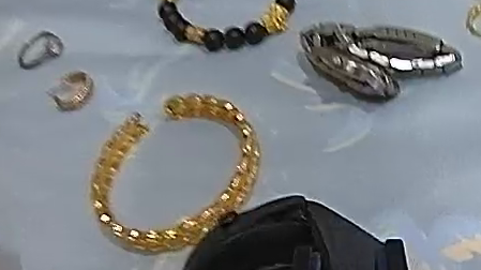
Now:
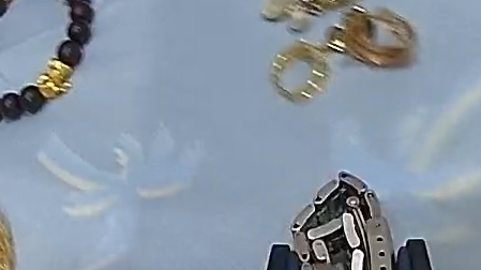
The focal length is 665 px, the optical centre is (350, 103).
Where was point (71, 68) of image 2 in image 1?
[288, 11]
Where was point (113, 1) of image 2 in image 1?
out of view
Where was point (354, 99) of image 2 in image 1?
out of view
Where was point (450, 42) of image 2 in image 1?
out of view
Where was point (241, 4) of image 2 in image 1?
out of view
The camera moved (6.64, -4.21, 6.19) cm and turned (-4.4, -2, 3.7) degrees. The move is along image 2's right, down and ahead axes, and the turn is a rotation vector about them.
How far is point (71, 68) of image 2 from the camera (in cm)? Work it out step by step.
Same point in image 1: (288, 11)
Lens distortion: too large to triangulate
Depth: about 19.0 cm
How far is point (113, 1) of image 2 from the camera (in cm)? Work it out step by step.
Same point in image 1: out of view, so can't triangulate
Depth: about 20.4 cm
